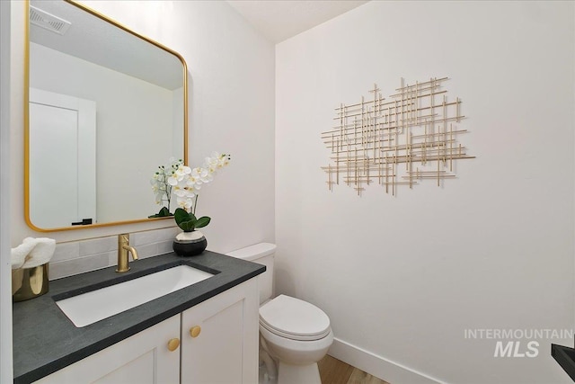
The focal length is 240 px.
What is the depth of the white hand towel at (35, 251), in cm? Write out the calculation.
Endpoints: (10, 252), (54, 252)
True size ≈ 14.5 cm
Size in the image = 54 - 10 = 44 px
Distance from the camera = focal length · true size / size in the image = 240 · 14.5 / 44 = 79.1 cm
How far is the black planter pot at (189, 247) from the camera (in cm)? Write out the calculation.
Endpoints: (172, 248), (207, 244)
True size ≈ 18.0 cm
Size in the image = √((207 - 172)² + (248 - 244)²) = 35 px
Distance from the camera = focal length · true size / size in the image = 240 · 18.0 / 35 = 123.4 cm
